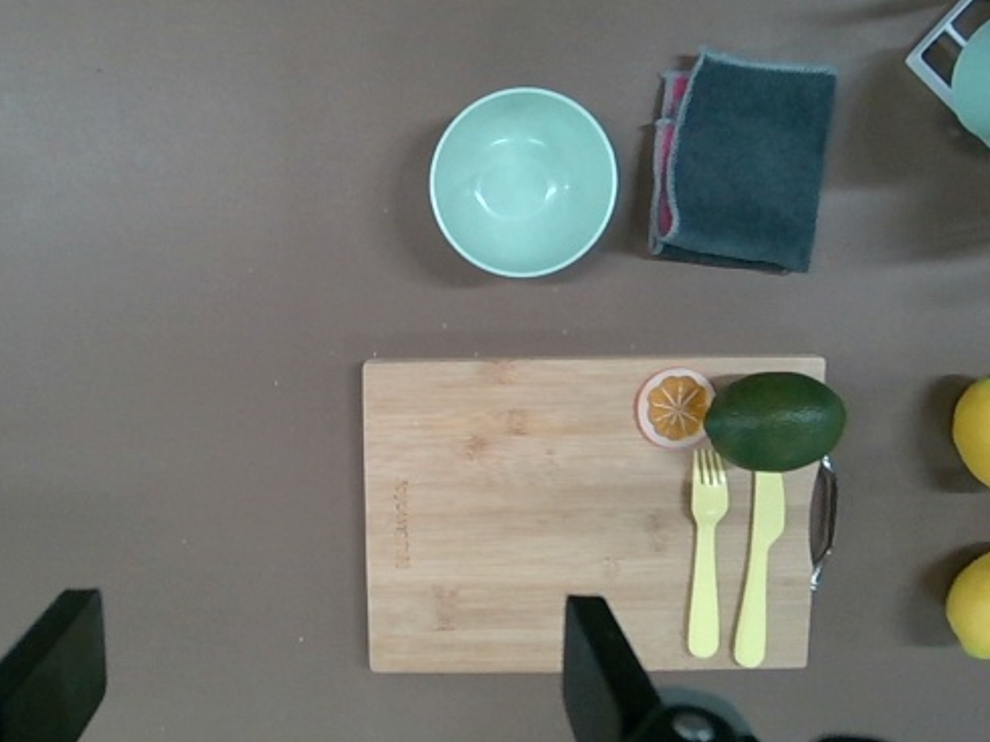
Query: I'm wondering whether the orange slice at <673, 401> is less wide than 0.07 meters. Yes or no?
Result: Yes.
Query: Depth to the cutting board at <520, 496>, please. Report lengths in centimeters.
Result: 57 centimeters.
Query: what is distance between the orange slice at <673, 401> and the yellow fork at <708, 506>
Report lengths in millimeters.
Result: 80 millimeters.
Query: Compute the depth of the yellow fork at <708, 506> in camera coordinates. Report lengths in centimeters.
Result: 56 centimeters.
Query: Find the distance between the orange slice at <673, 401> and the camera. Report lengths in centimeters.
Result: 55 centimeters.
